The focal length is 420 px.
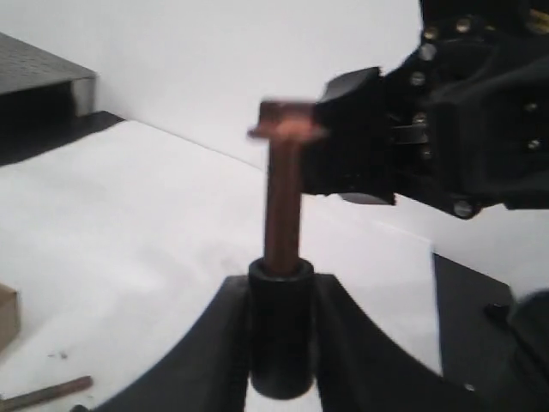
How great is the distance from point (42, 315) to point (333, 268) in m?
0.345

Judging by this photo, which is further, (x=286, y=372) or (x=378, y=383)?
(x=286, y=372)

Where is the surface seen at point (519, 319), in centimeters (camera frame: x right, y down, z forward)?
(22.5, 12.2, 39.4)

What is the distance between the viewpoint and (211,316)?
0.302 ft

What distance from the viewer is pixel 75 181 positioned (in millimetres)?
588

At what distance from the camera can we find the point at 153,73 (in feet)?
2.417

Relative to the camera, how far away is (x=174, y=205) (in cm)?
60.4

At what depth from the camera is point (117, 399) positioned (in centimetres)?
6.4

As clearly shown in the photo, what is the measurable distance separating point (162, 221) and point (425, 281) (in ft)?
1.241

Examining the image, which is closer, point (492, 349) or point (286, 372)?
point (286, 372)

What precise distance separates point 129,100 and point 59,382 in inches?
21.53

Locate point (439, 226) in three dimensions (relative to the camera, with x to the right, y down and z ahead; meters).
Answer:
(0.264, 0.062, 0.685)

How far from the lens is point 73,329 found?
0.392m

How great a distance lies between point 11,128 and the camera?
64.5 cm

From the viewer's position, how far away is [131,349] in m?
0.391

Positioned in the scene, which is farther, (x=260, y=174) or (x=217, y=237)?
(x=260, y=174)

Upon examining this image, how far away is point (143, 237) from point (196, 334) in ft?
1.537
